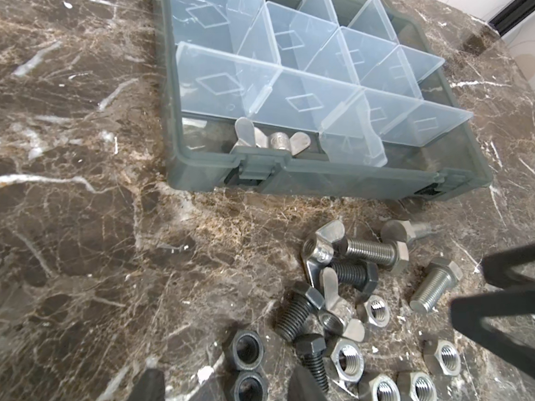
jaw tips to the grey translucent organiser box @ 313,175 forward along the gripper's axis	14.0 cm.
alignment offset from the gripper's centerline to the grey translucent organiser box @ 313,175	6.2 cm to the right / 1.0 cm up.
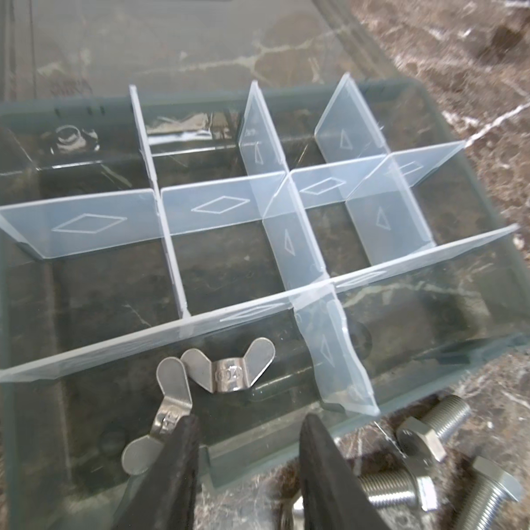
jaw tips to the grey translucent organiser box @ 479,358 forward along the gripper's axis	6.2 cm.
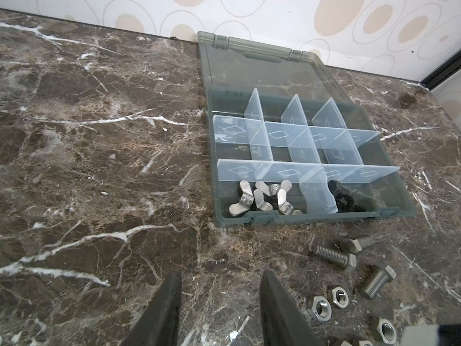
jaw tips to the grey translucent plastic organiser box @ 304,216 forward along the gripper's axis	12.4 cm.
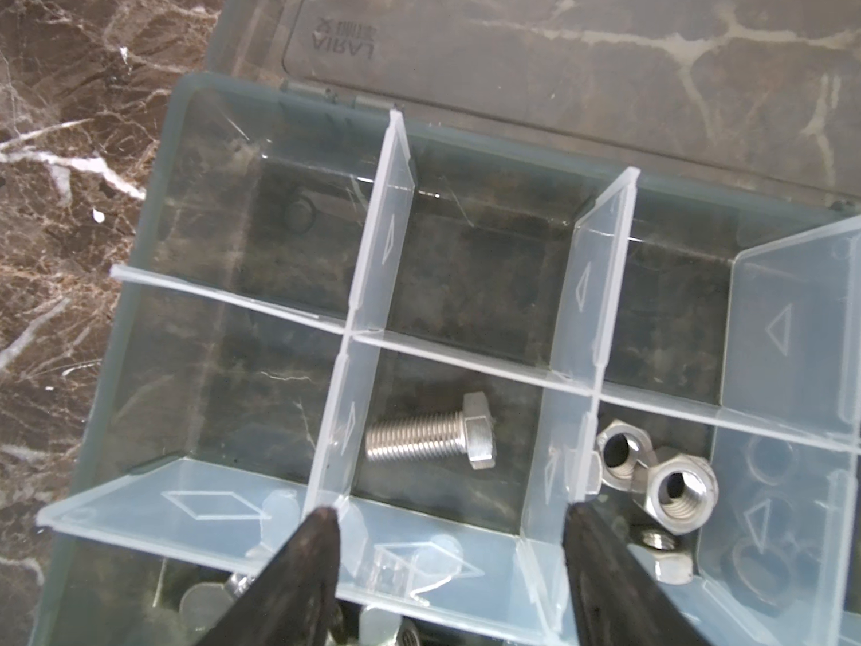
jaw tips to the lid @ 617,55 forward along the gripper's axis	14.5 cm.
